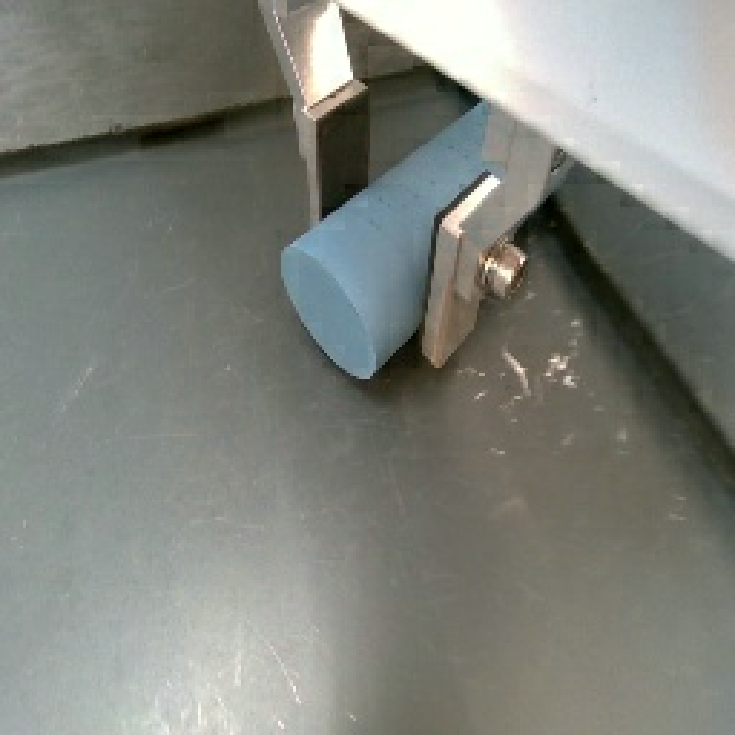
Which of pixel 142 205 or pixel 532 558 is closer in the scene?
pixel 532 558

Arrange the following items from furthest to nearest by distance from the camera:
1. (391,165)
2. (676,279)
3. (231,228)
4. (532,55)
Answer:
(391,165), (231,228), (676,279), (532,55)

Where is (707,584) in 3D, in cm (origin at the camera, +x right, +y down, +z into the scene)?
(9.3, 4.3, 11.9)

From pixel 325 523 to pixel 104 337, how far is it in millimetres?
90

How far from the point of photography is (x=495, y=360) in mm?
150

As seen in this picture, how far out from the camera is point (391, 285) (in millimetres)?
127

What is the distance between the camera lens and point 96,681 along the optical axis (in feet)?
0.341

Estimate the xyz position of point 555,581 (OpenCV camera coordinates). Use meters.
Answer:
(0.052, 0.042, 0.118)

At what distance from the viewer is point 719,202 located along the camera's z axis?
5.7 centimetres

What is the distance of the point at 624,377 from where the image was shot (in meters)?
0.149

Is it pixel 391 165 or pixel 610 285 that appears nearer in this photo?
pixel 610 285

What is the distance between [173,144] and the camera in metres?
0.199

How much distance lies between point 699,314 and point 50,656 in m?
0.190

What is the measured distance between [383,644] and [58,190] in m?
0.182

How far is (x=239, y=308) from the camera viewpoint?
157 millimetres

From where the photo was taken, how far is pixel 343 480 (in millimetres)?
129

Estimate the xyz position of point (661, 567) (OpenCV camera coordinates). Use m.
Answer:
(0.082, 0.040, 0.120)

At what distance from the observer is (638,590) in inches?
4.62

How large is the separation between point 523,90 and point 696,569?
0.363 ft

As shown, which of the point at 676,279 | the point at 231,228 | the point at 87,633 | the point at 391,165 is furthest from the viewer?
the point at 391,165

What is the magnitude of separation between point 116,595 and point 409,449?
83mm

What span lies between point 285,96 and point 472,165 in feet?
0.331
